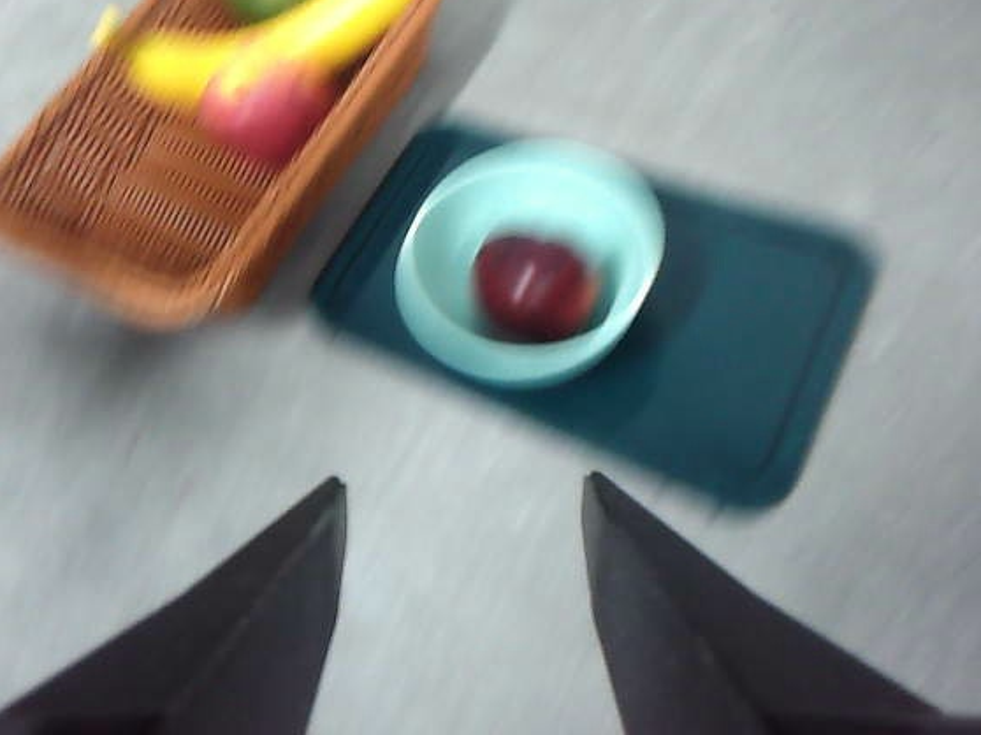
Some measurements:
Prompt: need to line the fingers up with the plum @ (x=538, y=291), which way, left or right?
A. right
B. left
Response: A

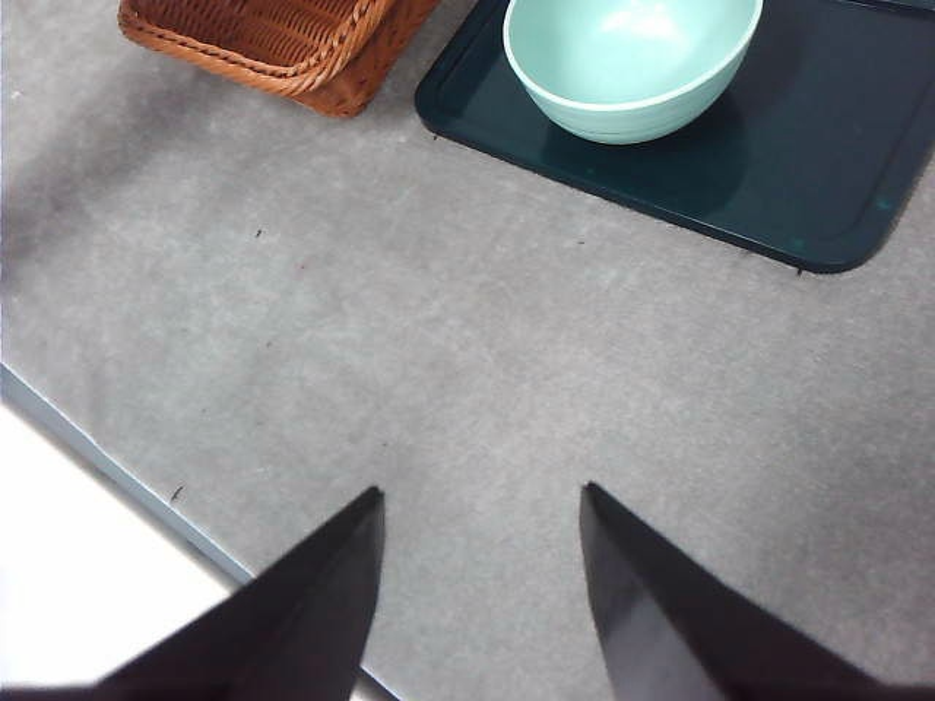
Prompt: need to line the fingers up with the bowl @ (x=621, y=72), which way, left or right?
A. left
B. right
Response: B

